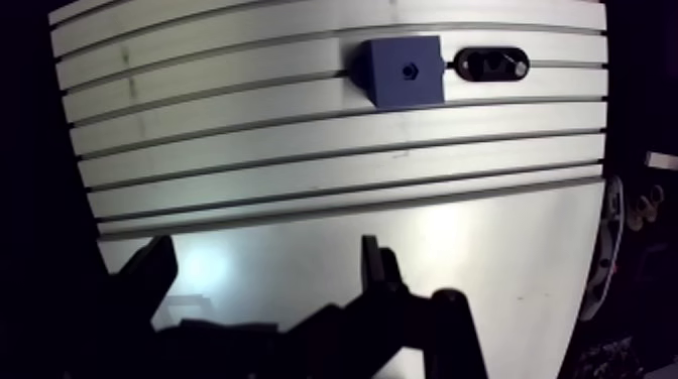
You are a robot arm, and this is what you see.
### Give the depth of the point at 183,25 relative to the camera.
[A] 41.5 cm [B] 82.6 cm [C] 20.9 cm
A

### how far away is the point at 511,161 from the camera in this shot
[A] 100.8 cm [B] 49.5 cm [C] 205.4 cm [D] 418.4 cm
B

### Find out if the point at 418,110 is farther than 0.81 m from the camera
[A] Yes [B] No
B

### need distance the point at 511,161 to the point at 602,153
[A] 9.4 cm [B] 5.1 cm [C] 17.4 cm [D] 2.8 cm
C

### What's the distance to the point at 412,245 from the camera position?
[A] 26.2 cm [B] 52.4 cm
B

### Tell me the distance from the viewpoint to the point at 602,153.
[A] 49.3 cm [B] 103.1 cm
A

